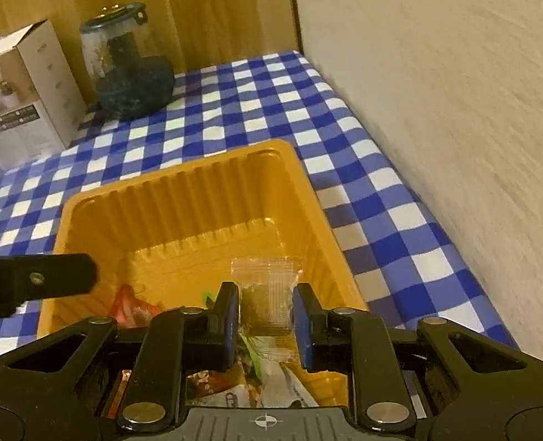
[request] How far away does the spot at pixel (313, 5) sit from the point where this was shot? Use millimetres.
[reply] approx. 556 mm
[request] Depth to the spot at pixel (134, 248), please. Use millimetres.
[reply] approx. 385 mm
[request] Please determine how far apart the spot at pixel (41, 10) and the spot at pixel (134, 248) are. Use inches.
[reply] approx. 18.4 in
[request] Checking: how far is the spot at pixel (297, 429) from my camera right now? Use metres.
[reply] approx. 0.057 m
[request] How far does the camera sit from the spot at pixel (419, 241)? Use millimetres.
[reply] approx. 336 mm
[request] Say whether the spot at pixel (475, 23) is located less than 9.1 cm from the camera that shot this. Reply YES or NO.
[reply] NO
